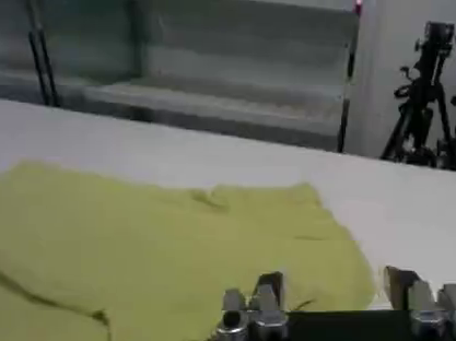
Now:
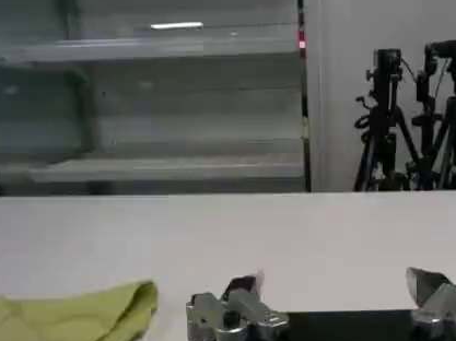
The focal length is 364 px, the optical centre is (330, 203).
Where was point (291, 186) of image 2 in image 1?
[324, 143]
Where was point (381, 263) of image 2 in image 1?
[397, 227]
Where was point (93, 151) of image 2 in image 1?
[141, 77]
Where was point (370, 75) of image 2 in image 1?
[419, 47]
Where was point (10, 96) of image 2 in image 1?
[75, 12]
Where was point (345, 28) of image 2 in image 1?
out of view
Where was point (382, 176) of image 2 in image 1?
[411, 149]
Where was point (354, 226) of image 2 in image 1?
[379, 191]
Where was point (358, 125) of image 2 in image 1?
[398, 94]
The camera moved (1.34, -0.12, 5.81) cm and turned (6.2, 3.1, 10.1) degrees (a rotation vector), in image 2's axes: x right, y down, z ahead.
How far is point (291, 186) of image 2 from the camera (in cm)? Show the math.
Same point in image 1: (324, 143)
Lens distortion: small
Without the rotation = (324, 143) rotated by (-6.2, -3.1, -10.1) degrees = (298, 186)
Parallax in x = 298 - 291 = 7 px, too small to triangulate
Depth by eye ≈ 147.4 cm
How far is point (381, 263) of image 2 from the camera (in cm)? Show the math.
Same point in image 1: (397, 227)
Lens distortion: small
Without the rotation = (397, 227) rotated by (-6.2, -3.1, -10.1) degrees = (384, 256)
Parallax in y = 256 - 263 = -7 px, too small to triangulate
Depth by eye ≈ 42.8 cm
